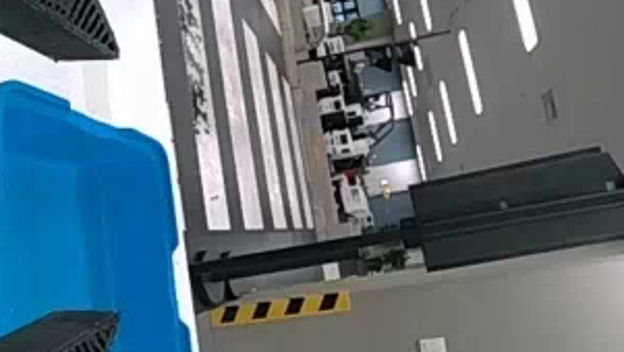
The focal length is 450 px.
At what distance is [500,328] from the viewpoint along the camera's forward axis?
7.413ft

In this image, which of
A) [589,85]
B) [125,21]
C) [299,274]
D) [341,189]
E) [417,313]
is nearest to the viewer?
[125,21]

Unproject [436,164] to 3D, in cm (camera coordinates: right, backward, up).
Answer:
(210.5, -783.7, 19.2)

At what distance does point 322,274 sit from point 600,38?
4.538 m

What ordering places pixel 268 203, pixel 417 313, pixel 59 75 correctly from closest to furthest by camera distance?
pixel 59 75 → pixel 417 313 → pixel 268 203

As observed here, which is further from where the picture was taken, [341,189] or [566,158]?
[341,189]

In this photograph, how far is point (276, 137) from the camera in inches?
203.75

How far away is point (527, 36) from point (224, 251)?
344.2cm

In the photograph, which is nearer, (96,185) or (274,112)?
(96,185)

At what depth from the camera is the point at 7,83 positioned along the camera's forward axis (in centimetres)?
28.6

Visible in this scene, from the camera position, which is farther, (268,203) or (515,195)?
(268,203)

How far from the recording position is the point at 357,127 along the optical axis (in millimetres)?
7979

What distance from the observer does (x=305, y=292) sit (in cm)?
254.0

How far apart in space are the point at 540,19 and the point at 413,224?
3.343 meters

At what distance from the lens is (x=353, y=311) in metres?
2.385

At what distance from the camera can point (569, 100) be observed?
3.877 m

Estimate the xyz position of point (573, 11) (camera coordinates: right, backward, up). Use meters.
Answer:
(1.968, -3.534, 1.248)

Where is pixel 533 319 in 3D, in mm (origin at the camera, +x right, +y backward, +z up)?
(1074, -2241, -702)

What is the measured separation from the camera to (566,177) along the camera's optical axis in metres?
1.670

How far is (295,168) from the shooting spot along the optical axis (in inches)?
237.32

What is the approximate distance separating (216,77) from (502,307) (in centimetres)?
242.0

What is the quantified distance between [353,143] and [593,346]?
6.029 m

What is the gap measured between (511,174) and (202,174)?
5.856 ft
